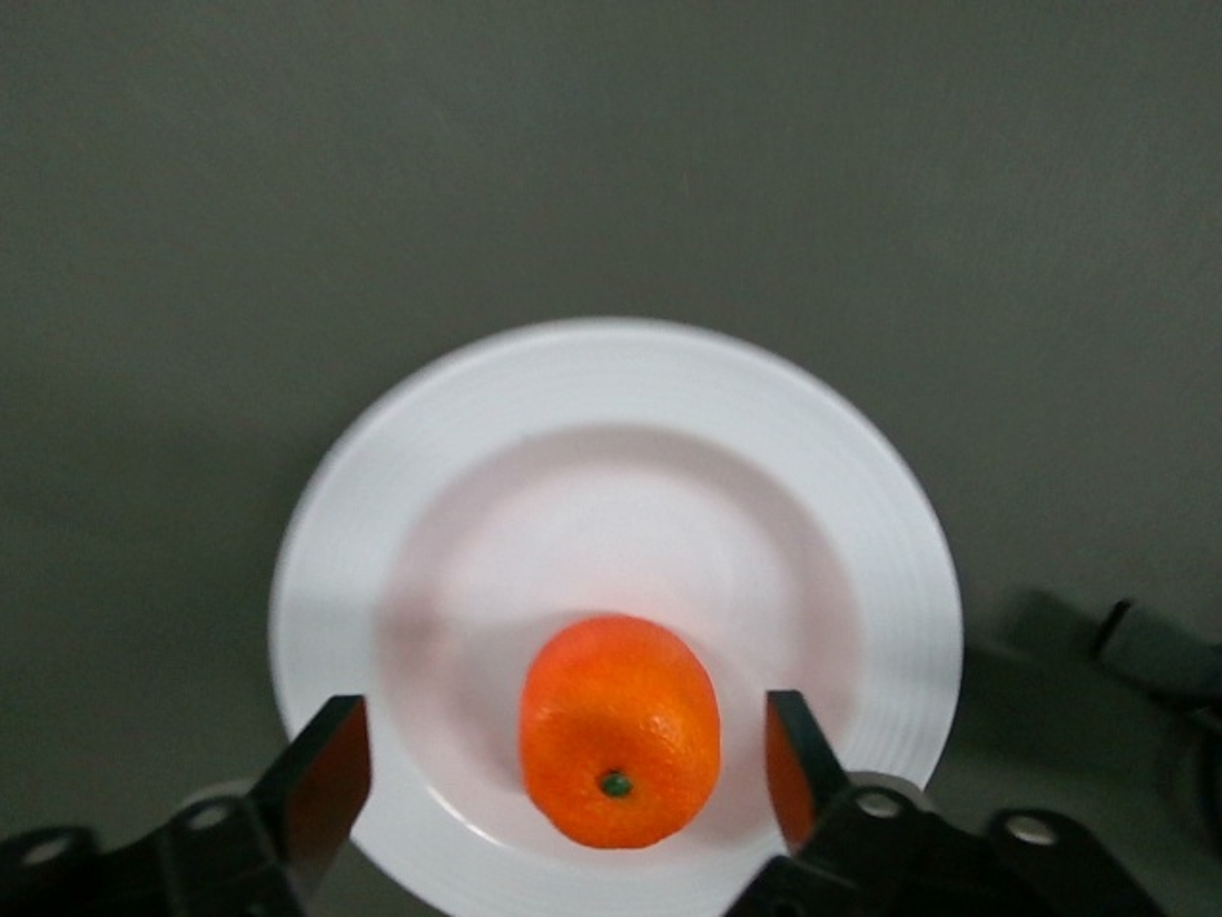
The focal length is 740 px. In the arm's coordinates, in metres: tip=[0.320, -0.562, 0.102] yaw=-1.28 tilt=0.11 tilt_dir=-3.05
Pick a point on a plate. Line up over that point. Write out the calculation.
Plate: at (562, 472)
Where the gripper would land: (592, 596)
Offset right in the picture ≈ -0.008 m
Offset up in the picture ≈ 0.045 m
Picture right, in the arm's axes = (cos(yaw), sin(yaw)) = (cos(-1.28), sin(-1.28)) = (0.287, -0.958)
Picture up, in the arm's axes = (-sin(yaw), cos(yaw)) = (0.958, 0.287)
Move = offset right × picture right + offset up × picture up = -0.008 × (0.287, -0.958) + 0.045 × (0.958, 0.287) = (0.041, 0.021) m
New position = tip + move = (0.320, -0.562) + (0.041, 0.021) = (0.361, -0.541) m
Length of the move = √(0.041² + 0.021²) = 0.046 m
Lined up to begin with (within 0.02 m)? 0.046 ≥ 0.02, so no
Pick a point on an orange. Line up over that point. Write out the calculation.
Orange: at (617, 717)
Where the gripper would land: (592, 596)
Offset right in the picture ≈ 0.009 m
Offset up in the picture ≈ -0.016 m
Picture right, in the arm's axes = (cos(yaw), sin(yaw)) = (cos(-1.28), sin(-1.28)) = (0.287, -0.958)
Picture up, in the arm's axes = (-sin(yaw), cos(yaw)) = (0.958, 0.287)
Move = offset right × picture right + offset up × picture up = 0.009 × (0.287, -0.958) + (-0.016) × (0.958, 0.287) = (-0.013, -0.013) m
New position = tip + move = (0.320, -0.562) + (-0.013, -0.013) = (0.307, -0.575) m
Length of the move = √((-0.013)² + (-0.013)²) = 0.018 m
Lined up to begin with (within 0.02 m)? 0.018 < 0.02, so yes
